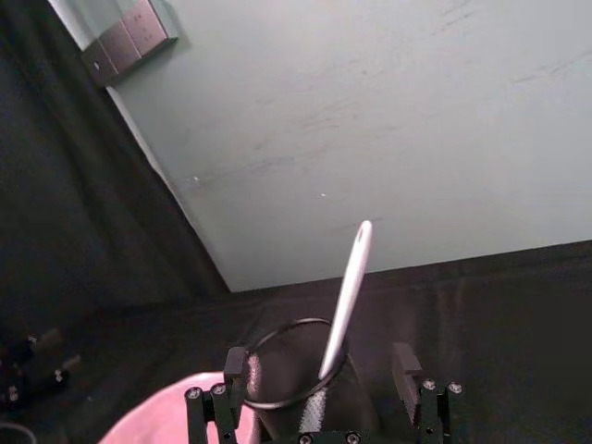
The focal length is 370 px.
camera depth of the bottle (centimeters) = Not in the image
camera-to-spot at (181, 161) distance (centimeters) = 95.5
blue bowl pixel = Not in the image
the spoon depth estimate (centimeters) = 25.1
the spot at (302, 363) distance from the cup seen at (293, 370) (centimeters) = 0.9
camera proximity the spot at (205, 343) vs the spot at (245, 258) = spot at (205, 343)
